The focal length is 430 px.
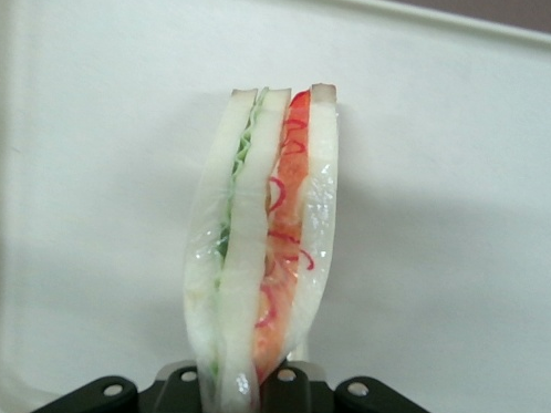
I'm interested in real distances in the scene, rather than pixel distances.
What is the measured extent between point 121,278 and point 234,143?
12.8 centimetres

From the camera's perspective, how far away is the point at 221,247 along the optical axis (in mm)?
135

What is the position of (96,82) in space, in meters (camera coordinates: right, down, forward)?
(-0.091, -0.063, 0.220)

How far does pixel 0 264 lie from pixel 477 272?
0.27m

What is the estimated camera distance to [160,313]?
24.8 centimetres

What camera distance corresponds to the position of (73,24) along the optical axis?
214mm

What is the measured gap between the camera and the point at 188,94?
21.9cm

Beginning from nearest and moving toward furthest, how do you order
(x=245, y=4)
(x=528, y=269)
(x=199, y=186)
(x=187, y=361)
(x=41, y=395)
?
1. (x=187, y=361)
2. (x=199, y=186)
3. (x=245, y=4)
4. (x=528, y=269)
5. (x=41, y=395)

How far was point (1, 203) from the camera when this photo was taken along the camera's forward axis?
0.23 m

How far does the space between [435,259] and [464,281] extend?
2.2cm

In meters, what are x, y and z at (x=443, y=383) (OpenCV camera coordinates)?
(0.099, 0.104, 0.250)

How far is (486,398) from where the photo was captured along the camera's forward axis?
251 millimetres

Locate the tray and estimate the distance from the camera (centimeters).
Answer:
[479, 155], 21.9 centimeters

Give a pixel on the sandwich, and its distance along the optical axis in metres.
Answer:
[263,244], 0.133 metres

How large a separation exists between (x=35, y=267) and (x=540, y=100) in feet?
0.93

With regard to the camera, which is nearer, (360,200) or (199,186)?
(199,186)

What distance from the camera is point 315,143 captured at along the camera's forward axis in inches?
5.94

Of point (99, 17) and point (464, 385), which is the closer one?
point (99, 17)

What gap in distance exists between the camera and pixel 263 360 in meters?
0.12
